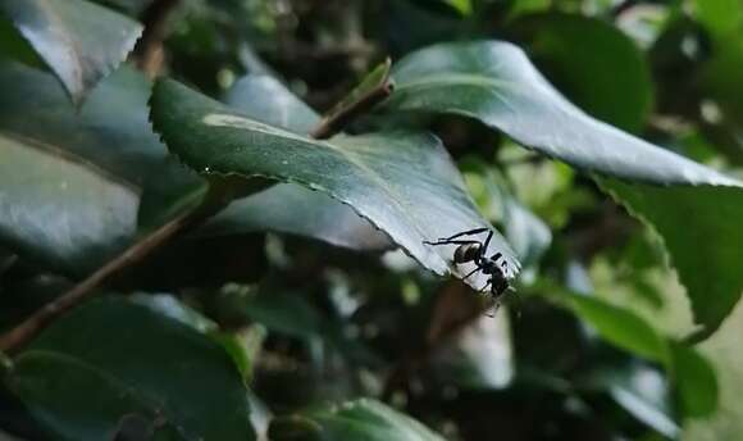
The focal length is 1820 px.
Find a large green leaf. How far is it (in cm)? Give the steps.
Pixel: (333, 169)
Edge pixels: (151, 103), (518, 264)
Apparent size = sqrt((518 - 151)^2 + (264 - 103)^2) = 401 px
Actual size: about 5.3 cm
Distance = focal length * actual size / apparent size = 1820 * 5.3 / 401 = 24.1 cm
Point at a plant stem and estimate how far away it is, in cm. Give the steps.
Pixel: (352, 110)
Edge pixels: (310, 136), (392, 82)
Apparent size = sqrt((392 - 310)^2 + (136 - 82)^2) = 98 px
Actual size: about 1.5 cm
Distance = focal length * actual size / apparent size = 1820 * 1.5 / 98 = 27.9 cm
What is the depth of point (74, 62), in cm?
25.7
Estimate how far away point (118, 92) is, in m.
0.303
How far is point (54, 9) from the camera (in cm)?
26.7
